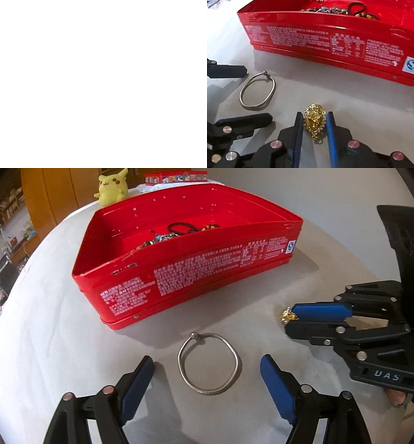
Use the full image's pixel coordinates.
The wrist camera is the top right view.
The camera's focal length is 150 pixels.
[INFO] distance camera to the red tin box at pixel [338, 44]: 13.9 centimetres
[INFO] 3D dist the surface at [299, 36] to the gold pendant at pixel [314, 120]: 9.0 centimetres
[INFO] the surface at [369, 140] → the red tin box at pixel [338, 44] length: 9.5 centimetres
